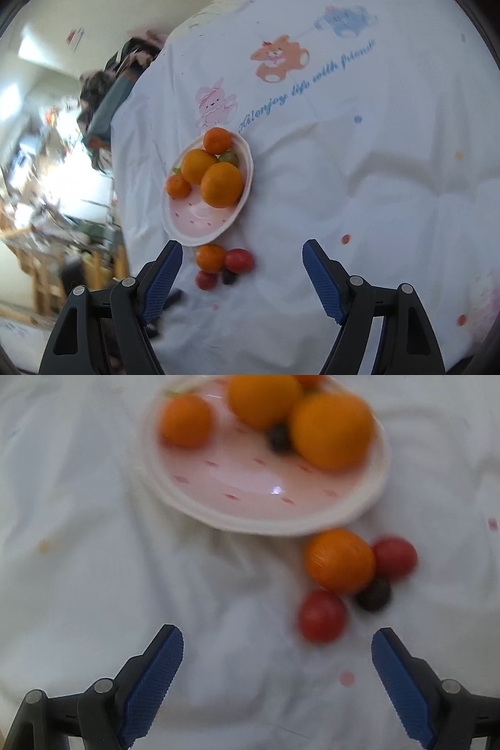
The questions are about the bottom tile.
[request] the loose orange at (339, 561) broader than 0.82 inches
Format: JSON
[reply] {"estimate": true}
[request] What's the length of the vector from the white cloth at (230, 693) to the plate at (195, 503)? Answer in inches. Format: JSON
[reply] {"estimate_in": 4.5}
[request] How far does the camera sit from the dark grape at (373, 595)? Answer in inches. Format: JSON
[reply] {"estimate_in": 6.5}
